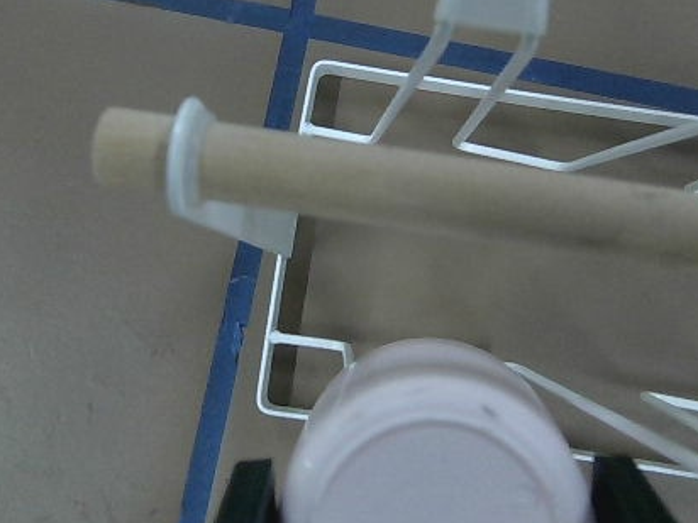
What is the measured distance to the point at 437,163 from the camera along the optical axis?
125 mm

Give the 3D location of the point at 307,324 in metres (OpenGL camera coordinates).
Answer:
(-0.015, -0.023, -0.297)

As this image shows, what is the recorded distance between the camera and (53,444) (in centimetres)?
30.0

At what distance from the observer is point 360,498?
14.2cm

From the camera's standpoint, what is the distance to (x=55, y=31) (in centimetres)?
30.8

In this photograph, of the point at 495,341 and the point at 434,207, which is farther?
the point at 495,341

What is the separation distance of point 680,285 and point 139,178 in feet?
0.749

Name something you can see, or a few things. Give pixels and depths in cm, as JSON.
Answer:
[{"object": "pale pink IKEA cup", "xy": [437, 493], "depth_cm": 14.1}]

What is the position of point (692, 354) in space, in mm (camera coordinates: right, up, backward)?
(127, -34, -291)

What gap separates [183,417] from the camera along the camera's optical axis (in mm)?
299

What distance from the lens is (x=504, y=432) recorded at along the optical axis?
14.1cm

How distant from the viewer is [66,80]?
30.7cm

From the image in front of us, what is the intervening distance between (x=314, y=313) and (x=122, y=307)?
0.238 ft

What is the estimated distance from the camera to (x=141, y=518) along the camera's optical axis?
0.298 meters

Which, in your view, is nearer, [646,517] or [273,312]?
[646,517]

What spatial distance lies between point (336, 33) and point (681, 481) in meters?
0.212
